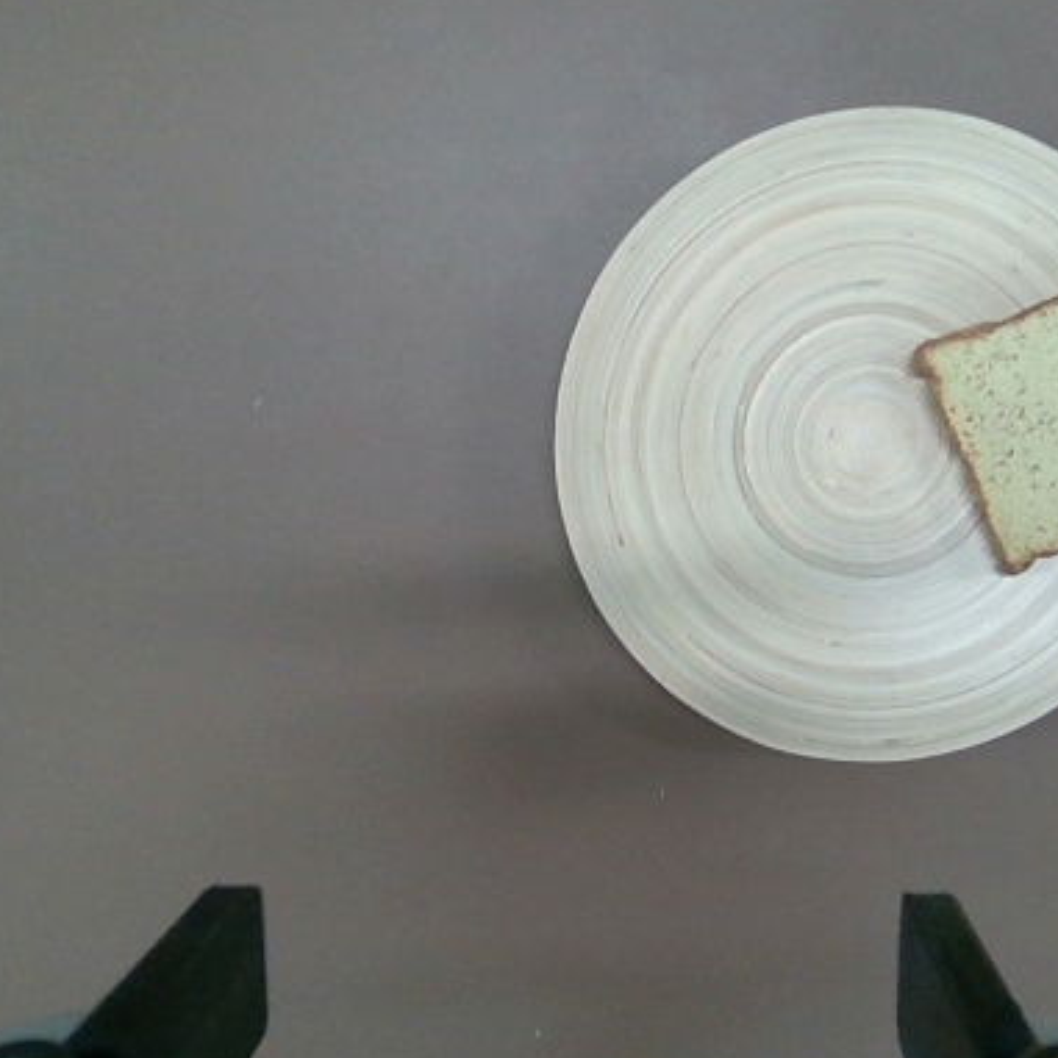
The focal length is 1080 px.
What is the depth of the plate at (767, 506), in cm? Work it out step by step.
True size ≈ 30.0 cm
Edge pixels: (827, 116), (909, 755)
Apparent size = sqrt((909 - 827)^2 + (755 - 116)^2) = 644 px
Depth = focal length * true size / apparent size = 1080 * 30.0 / 644 = 50.3 cm
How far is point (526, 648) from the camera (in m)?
0.538
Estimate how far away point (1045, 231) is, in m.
0.484
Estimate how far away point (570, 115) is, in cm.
49.9
